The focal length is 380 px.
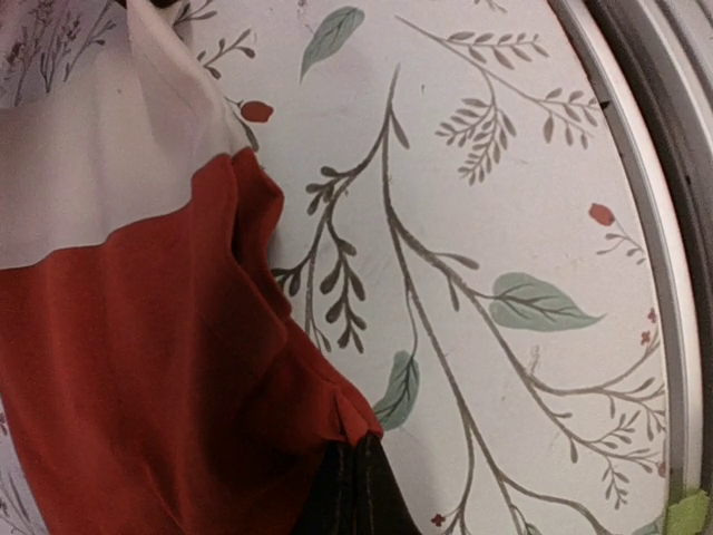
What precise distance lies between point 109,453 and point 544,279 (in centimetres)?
14.0

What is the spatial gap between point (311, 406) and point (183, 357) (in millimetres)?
38

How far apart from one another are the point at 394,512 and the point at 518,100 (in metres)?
0.107

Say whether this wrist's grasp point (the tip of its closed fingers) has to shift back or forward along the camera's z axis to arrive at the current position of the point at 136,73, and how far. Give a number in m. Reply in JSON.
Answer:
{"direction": "forward", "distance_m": 0.017}

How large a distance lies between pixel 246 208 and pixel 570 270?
88mm

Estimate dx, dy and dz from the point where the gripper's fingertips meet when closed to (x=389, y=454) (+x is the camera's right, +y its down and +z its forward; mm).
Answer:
(9, 0, 0)

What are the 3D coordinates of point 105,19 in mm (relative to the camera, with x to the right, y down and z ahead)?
(-107, -105, 117)

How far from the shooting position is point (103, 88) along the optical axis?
0.113 metres

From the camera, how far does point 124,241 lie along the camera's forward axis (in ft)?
0.334

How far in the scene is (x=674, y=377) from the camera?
0.310 ft

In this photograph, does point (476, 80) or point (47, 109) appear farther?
point (47, 109)

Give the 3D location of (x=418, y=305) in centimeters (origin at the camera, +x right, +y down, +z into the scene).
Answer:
(1.7, 1.1, 9.6)

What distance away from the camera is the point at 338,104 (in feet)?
0.332

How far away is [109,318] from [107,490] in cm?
6.1

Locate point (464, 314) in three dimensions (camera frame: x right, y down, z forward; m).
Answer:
(0.028, 0.013, 0.094)

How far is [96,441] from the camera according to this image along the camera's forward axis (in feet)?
0.307

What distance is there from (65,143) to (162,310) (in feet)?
0.280

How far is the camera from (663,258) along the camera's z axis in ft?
0.344

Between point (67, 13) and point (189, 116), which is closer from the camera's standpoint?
point (189, 116)

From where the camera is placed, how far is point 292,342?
9.5cm

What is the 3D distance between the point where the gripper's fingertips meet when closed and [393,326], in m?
0.037

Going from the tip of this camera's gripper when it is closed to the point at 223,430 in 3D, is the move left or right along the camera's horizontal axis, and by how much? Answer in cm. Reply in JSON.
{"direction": "left", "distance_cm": 3.5}

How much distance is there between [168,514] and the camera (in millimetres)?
92

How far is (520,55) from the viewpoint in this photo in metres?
0.095
